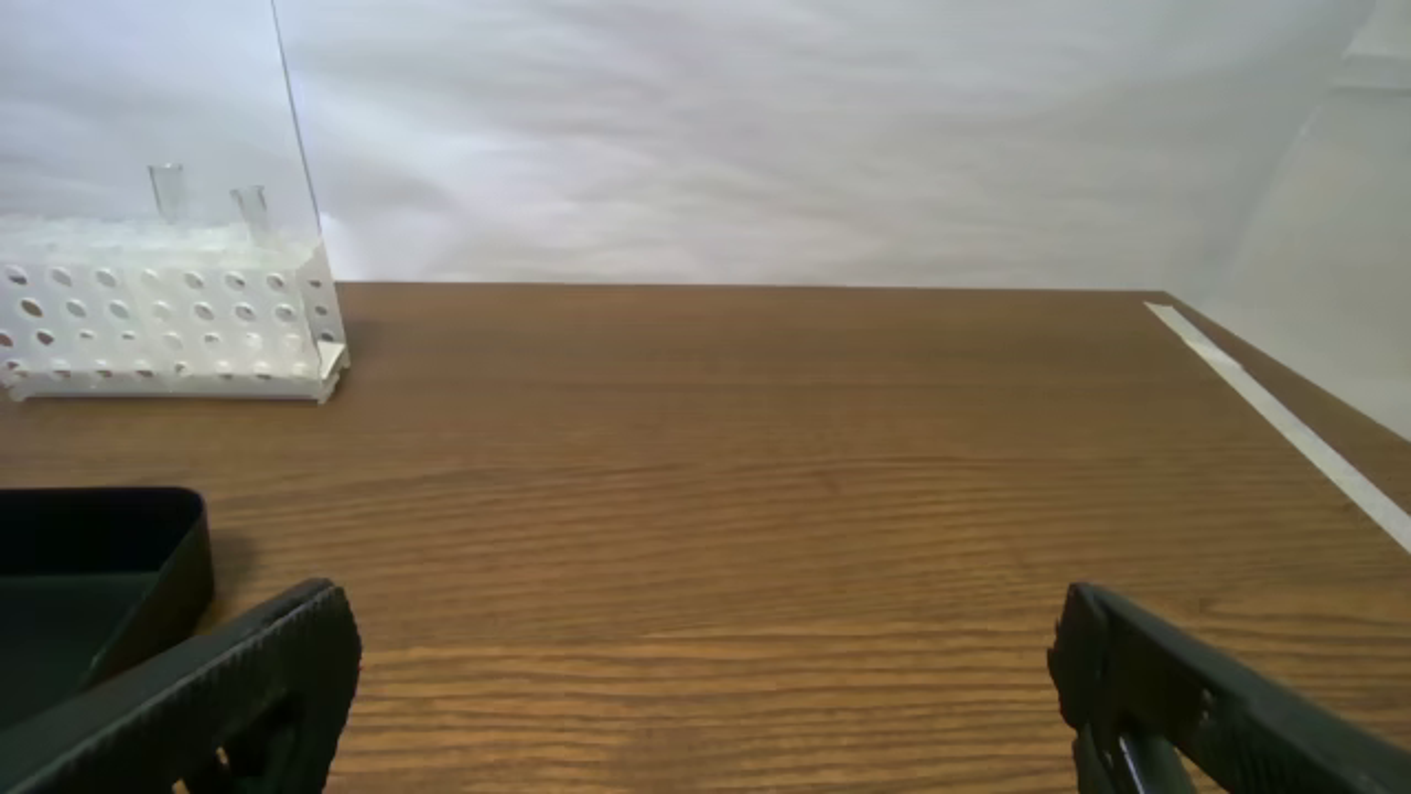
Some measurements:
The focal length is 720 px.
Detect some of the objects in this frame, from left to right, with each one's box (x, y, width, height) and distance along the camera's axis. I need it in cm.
1. black plastic bin: [0, 487, 214, 243]; 30.7 cm
2. white test tube rack: [0, 218, 348, 186]; 39.6 cm
3. clear glass test tube: [148, 163, 39, 62]; 53.7 cm

